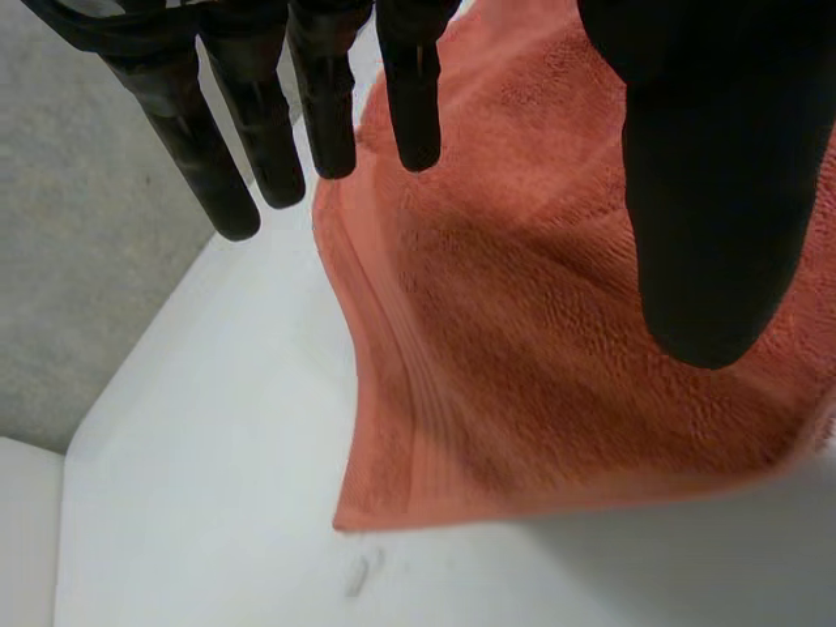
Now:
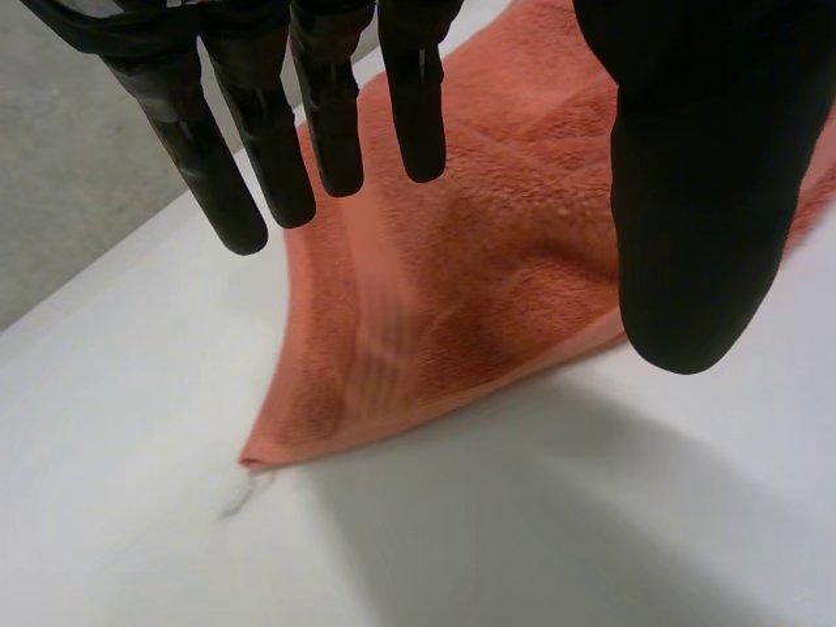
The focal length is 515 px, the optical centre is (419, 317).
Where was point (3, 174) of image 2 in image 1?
[62, 253]
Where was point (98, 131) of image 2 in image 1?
[131, 189]
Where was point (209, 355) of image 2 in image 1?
[294, 425]
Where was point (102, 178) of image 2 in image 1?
[146, 231]
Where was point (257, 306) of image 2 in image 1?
[325, 368]
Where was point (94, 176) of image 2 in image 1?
[139, 232]
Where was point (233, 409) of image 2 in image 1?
[330, 486]
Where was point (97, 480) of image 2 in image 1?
[229, 557]
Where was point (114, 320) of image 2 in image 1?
[197, 381]
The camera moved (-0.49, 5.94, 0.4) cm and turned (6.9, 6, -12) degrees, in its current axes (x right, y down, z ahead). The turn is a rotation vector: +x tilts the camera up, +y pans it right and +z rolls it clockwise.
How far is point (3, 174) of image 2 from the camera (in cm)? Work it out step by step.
Match in image 1: (62, 253)
Lens distortion: small
Corrected for the turn = (62, 253) rotated by (-6.9, -6, 12) degrees = (0, 229)
Disparity in y = 229 - 174 = 55 px
Pixels from centre = 229 - 317 = -88 px
Depth = (focal length * move down - pixels from centre * move ahead) / disparity = (515 * 5.94 - (-88) * 0.4) / 55 = (3059.1 - (-35.2)) / 55 = 3094.3 / 55 = 56.3 cm
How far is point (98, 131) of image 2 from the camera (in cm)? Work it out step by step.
Match in image 1: (131, 189)
Lens distortion: small
Corrected for the turn = (131, 189) rotated by (-6.9, -6, 12) degrees = (95, 183)
Disparity in y = 183 - 131 = 52 px
Pixels from centre = 183 - 317 = -134 px
Depth = (focal length * move down - pixels from centre * move ahead) / disparity = (515 * 5.94 - (-134) * 0.4) / 52 = (3059.1 - (-53.6)) / 52 = 3112.7 / 52 = 59.9 cm
